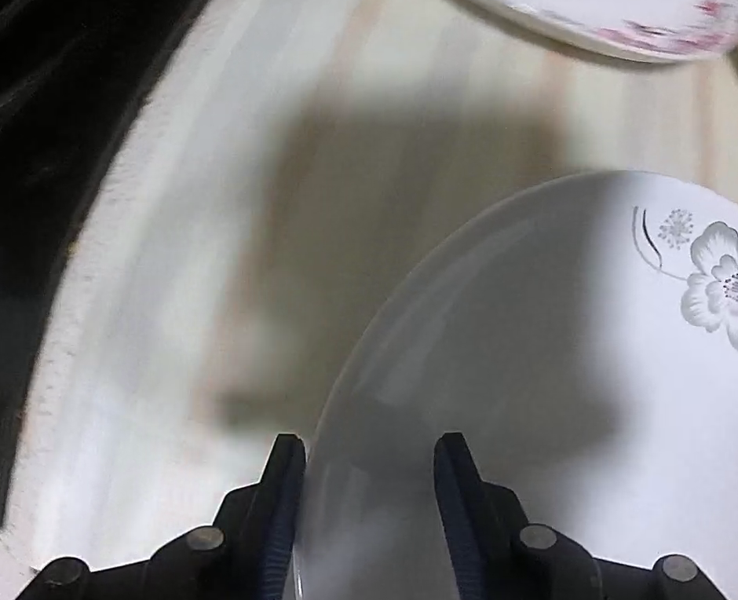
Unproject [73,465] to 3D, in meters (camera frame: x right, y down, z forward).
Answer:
(-0.112, 0.061, 0.150)

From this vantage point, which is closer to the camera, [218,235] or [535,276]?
[535,276]

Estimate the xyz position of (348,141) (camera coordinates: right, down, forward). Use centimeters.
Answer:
(-0.8, -6.0, 17.7)

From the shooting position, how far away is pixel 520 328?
143mm

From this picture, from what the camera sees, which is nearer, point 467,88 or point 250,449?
point 250,449

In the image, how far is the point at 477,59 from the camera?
188mm

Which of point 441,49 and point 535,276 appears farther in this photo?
point 441,49

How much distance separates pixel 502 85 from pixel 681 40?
12.0 cm

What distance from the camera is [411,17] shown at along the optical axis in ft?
0.62

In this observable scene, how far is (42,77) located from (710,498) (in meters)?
0.34

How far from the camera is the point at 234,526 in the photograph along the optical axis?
0.270 ft

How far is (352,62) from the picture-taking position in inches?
7.26

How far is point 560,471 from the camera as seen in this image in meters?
0.15

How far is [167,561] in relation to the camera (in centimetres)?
6.8

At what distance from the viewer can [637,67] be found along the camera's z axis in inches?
7.69

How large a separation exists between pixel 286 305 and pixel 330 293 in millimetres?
16

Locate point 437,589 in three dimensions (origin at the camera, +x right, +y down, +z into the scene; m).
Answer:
(0.020, 0.082, 0.119)

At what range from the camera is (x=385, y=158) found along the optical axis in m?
0.18

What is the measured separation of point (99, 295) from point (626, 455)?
0.20 m

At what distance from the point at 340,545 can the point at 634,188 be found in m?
0.14

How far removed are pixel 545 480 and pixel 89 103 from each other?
0.23m
